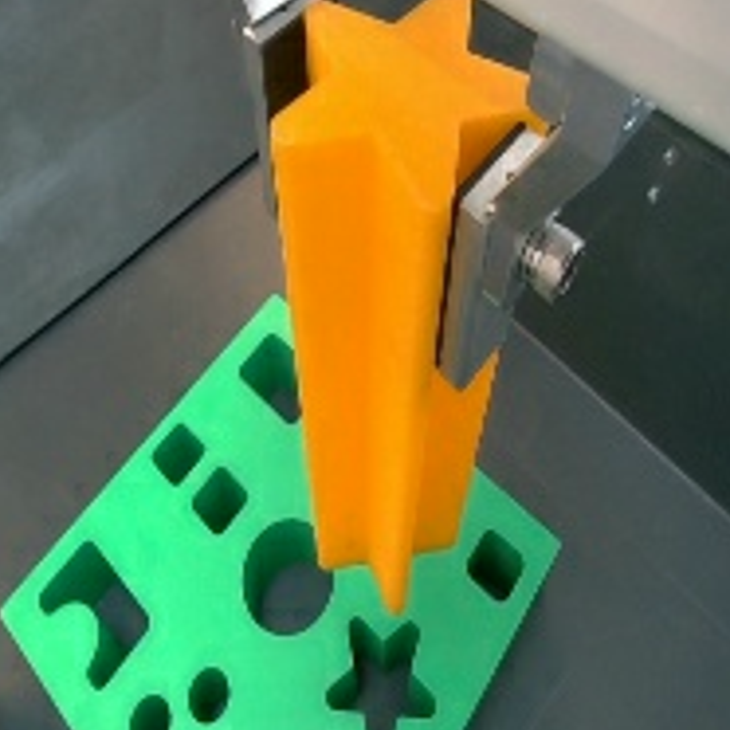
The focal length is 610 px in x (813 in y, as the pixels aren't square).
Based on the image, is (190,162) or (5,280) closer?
(5,280)

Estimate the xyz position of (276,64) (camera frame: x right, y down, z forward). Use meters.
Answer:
(-0.019, -0.049, 0.134)

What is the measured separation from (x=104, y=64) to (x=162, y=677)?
1.259 feet

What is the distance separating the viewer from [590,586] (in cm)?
38.5

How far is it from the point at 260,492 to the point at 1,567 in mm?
189

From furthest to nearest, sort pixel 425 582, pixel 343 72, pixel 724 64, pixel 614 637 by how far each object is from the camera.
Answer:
pixel 614 637, pixel 425 582, pixel 343 72, pixel 724 64

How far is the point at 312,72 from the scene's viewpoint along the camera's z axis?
0.138 meters

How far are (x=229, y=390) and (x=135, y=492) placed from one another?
7.6cm

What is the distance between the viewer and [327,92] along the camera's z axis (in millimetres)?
121

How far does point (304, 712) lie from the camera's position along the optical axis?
0.308 meters

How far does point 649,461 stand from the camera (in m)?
0.423

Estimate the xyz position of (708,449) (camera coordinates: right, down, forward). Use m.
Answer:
(0.221, 0.041, 0.397)

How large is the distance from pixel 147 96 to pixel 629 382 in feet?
1.393

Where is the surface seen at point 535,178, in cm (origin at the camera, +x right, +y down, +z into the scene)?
(2.9, -2.3, 10.4)

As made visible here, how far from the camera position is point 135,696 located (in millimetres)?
313

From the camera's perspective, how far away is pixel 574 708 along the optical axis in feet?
1.157

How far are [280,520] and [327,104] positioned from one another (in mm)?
264

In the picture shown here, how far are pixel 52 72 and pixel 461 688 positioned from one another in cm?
46.3

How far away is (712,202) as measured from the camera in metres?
0.323

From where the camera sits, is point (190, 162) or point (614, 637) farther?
point (190, 162)

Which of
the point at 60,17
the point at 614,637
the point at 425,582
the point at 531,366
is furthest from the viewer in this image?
the point at 60,17

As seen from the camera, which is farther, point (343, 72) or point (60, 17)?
point (60, 17)

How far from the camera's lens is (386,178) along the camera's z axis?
11.4 cm
